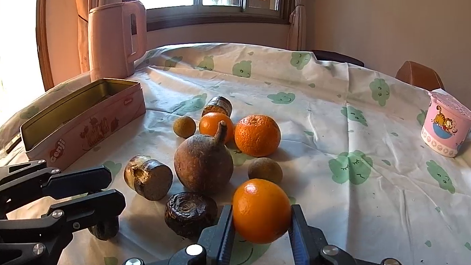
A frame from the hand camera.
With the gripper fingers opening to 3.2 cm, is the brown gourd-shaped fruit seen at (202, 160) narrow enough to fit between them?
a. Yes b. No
b.
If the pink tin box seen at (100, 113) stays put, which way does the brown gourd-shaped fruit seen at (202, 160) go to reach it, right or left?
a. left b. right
a.
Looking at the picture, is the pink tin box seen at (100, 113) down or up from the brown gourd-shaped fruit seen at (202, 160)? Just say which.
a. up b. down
a.
